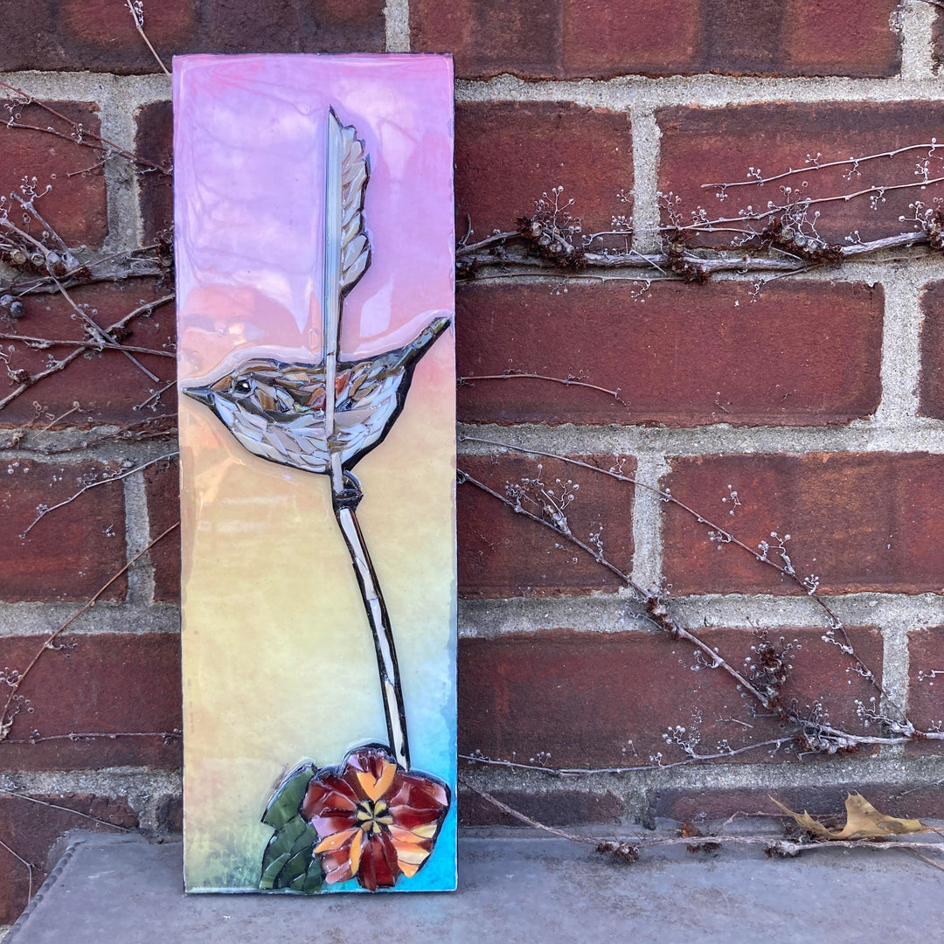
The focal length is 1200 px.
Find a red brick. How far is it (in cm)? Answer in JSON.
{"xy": [672, 352], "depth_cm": 46.8}
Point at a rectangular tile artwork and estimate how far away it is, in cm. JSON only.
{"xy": [315, 468], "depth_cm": 43.4}
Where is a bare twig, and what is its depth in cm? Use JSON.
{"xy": [727, 538], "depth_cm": 47.4}
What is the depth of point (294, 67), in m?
0.431
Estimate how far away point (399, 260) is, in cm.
43.4
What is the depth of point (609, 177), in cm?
46.3
